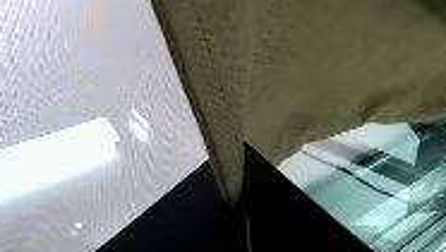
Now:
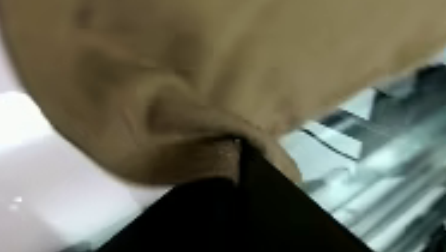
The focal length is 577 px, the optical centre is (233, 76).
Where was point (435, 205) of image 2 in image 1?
out of view
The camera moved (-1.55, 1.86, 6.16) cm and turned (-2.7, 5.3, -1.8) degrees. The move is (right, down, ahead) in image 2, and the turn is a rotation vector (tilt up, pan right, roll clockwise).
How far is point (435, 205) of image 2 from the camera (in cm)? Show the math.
Match in image 1: out of view, so can't triangulate
Depth: about 57.1 cm
